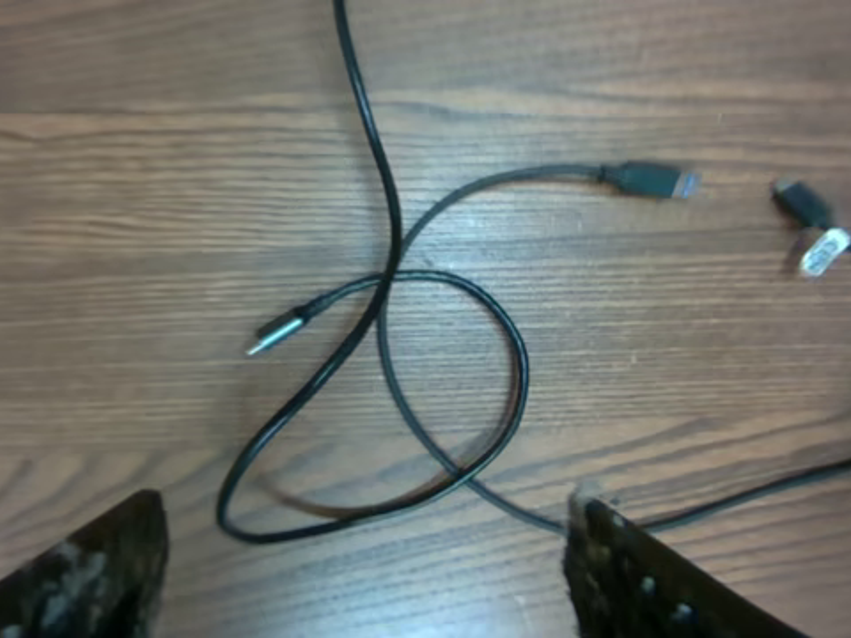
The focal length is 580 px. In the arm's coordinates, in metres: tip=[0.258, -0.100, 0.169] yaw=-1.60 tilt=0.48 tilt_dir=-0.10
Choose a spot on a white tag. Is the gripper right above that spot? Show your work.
White tag: pixel (830, 245)
Spot straight below the gripper: (357, 401)
Error right in the image ≈ 0.219 m
Error up in the image ≈ 0.073 m
Image right, in the arm's axes = (cos(yaw), sin(yaw)) = (cos(-1.60), sin(-1.60)) = (-0.029, -1.000)
Image up, in the arm's axes = (-sin(yaw), cos(yaw)) = (1.000, -0.029)
Move = error right × image right + error up × image up = 0.219 × (-0.029, -1.000) + 0.073 × (1.000, -0.029) = (0.067, -0.221) m
Target = tip + move = (0.258, -0.100) + (0.067, -0.221) = (0.325, -0.321) m
Length of the move = √(0.067² + (-0.221)²) = 0.231 m
Lined up (within 0.02 m)? 0.231 ≥ 0.02, so no
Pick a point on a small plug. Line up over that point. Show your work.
Small plug: pixel (642, 178)
Spot straight below the gripper: (357, 401)
Error right in the image ≈ 0.131 m
Error up in the image ≈ 0.104 m
Image right, in the arm's axes = (cos(yaw), sin(yaw)) = (cos(-1.60), sin(-1.60)) = (-0.029, -1.000)
Image up, in the arm's axes = (-sin(yaw), cos(yaw)) = (1.000, -0.029)
Move = error right × image right + error up × image up = 0.131 × (-0.029, -1.000) + 0.104 × (1.000, -0.029) = (0.100, -0.134) m
Target = tip + move = (0.258, -0.100) + (0.100, -0.134) = (0.358, -0.234) m
Length of the move = √(0.100² + (-0.134)²) = 0.167 m
Lined up before moving (within 0.02 m)? 0.167 ≥ 0.02, so no
